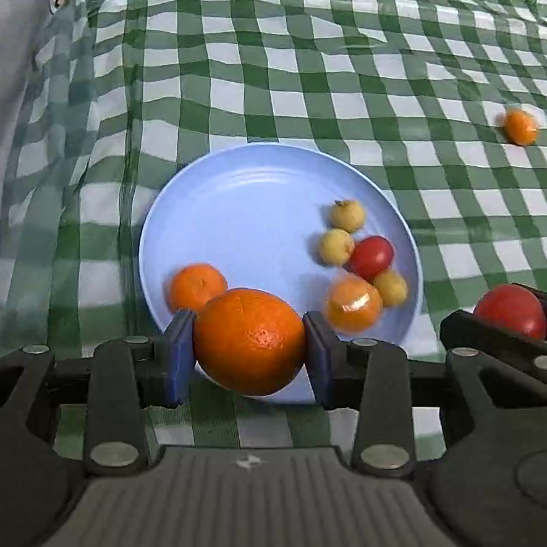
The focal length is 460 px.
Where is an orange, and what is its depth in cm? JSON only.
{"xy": [250, 339], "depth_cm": 12.5}
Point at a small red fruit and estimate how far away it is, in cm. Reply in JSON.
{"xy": [373, 255], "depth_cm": 31.5}
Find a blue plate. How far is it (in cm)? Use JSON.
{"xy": [246, 211], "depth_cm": 33.9}
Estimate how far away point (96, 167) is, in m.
0.33
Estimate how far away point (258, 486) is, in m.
0.05
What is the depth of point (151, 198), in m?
0.33
